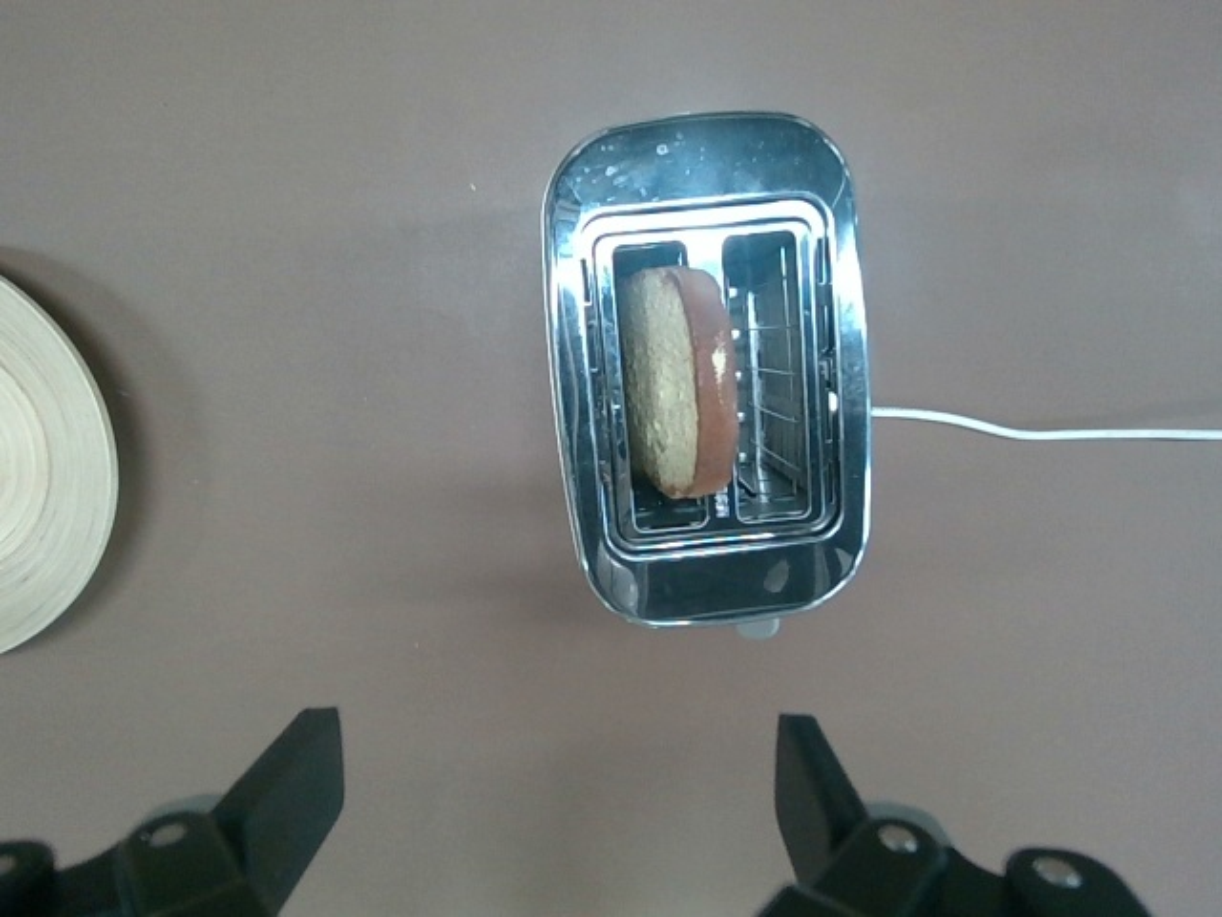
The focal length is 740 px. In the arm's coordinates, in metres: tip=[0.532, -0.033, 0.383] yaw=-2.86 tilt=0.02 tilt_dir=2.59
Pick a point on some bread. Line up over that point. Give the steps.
Bread: at (680, 390)
Spot straight below the gripper: (584, 526)
Gap right in the picture ≈ 0.044 m
Gap up in the picture ≈ 0.069 m
Picture right, in the arm's axes = (cos(yaw), sin(yaw)) = (cos(-2.86), sin(-2.86)) = (-0.961, -0.278)
Picture up, in the arm's axes = (-sin(yaw), cos(yaw)) = (0.278, -0.961)
Move = gap right × picture right + gap up × picture up = 0.044 × (-0.961, -0.278) + 0.069 × (0.278, -0.961) = (-0.023, -0.079) m
Goal = tip + move = (0.532, -0.033) + (-0.023, -0.079) = (0.509, -0.112) m
Distance to move = √((-0.023)² + (-0.079)²) = 0.082 m
Lined up already (within 0.02 m)? 0.082 ≥ 0.02, so no
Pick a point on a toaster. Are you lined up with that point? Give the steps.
Toaster: at (739, 199)
Spot straight below the gripper: (584, 526)
Gap right in the picture ≈ 0.075 m
Gap up in the picture ≈ 0.156 m
Picture right, in the arm's axes = (cos(yaw), sin(yaw)) = (cos(-2.86), sin(-2.86)) = (-0.961, -0.278)
Picture up, in the arm's axes = (-sin(yaw), cos(yaw)) = (0.278, -0.961)
Move = gap right × picture right + gap up × picture up = 0.075 × (-0.961, -0.278) + 0.156 × (0.278, -0.961) = (-0.029, -0.171) m
Goal = tip + move = (0.532, -0.033) + (-0.029, -0.171) = (0.503, -0.204) m
Distance to move = √((-0.029)² + (-0.171)²) = 0.173 m
Lined up (within 0.02 m)? 0.173 ≥ 0.02, so no
